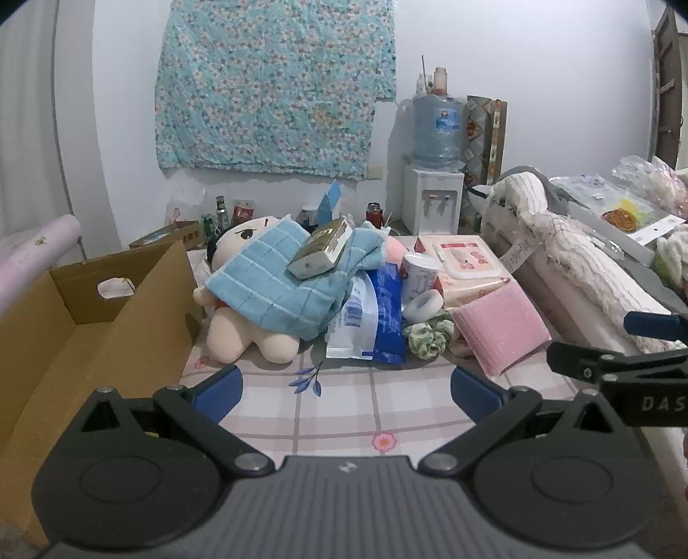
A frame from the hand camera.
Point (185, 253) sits 39 centimetres from the camera.
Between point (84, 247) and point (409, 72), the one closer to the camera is point (84, 247).
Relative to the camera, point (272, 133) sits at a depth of 159 centimetres.
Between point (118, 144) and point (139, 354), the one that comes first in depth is point (139, 354).
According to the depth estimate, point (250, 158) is 165 centimetres from the camera.
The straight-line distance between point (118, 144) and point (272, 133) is 85 centimetres.
